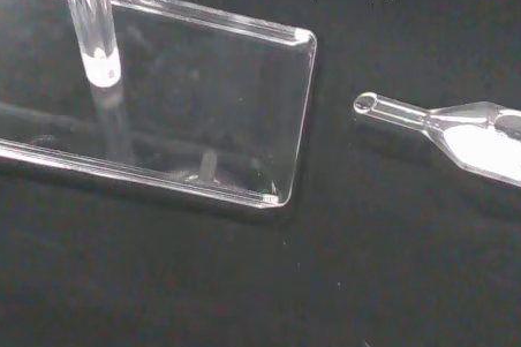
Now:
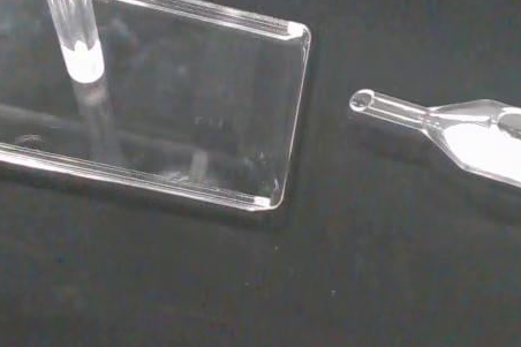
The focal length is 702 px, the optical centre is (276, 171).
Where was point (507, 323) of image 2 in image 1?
[504, 315]
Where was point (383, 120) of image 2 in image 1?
[385, 122]
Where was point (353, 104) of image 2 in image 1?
[357, 106]
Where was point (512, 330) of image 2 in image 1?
[508, 321]
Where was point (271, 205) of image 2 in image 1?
[279, 203]
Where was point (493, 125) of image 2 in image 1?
[491, 126]
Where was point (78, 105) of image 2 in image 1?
[96, 108]
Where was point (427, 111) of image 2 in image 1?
[427, 113]
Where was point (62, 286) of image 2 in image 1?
[82, 279]
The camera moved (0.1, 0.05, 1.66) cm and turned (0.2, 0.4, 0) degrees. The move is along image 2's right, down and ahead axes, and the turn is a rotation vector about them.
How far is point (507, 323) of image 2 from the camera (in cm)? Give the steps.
Match in image 1: (504, 315)
Lens distortion: small
With the camera's turn undone = (504, 315) rotated by (-0.2, -0.4, 0) degrees = (499, 317)
Parallax in x = 499 - 507 = -8 px, too small to triangulate
Depth by eye: about 32.1 cm
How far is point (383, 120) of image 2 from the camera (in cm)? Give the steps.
Match in image 1: (385, 122)
Lens distortion: small
With the camera's turn undone = (385, 122) rotated by (-0.2, -0.4, 0) degrees = (380, 125)
Parallax in y = 125 - 120 = 5 px, too small to triangulate
Depth by eye: about 34.3 cm
